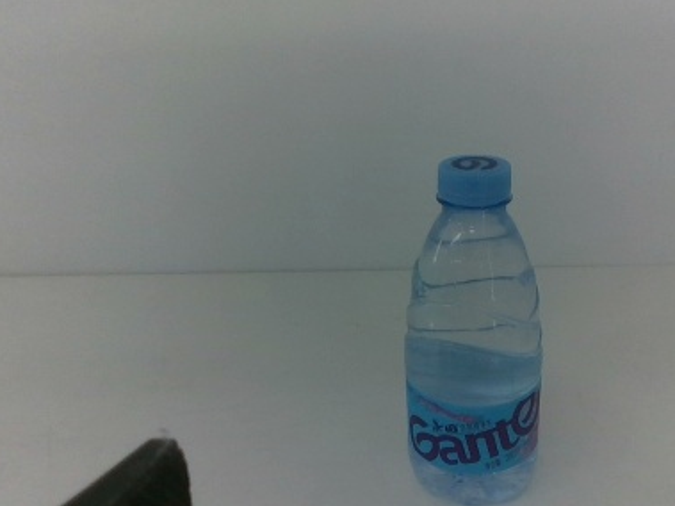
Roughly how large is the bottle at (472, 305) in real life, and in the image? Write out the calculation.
Physical size ≈ 16.3 cm
Opposite edges: (472, 157), (472, 503)
Apparent size = 503 - 157 = 346 px
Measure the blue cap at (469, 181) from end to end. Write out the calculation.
Physical size ≈ 3.0 cm
Opposite edges: (439, 181), (510, 181)
Apparent size = 510 - 439 = 71 px
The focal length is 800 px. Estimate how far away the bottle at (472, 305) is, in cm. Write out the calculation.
Distance = focal length × physical size / apparent size = 800 × 16.3 / 346 = 37.7 cm
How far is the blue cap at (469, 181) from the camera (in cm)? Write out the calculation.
Distance = focal length × physical size / apparent size = 800 × 3.0 / 71 = 33.8 cm
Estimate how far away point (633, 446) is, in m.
0.433
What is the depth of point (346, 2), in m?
0.569
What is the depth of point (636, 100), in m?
0.595
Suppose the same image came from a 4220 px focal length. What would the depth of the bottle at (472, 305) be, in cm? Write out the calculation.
Distance = focal length × physical size / apparent size = 4220 × 16.3 / 346 = 198.8 cm
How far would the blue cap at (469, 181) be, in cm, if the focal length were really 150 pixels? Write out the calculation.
Distance = focal length × physical size / apparent size = 150 × 3.0 / 71 = 6.3 cm
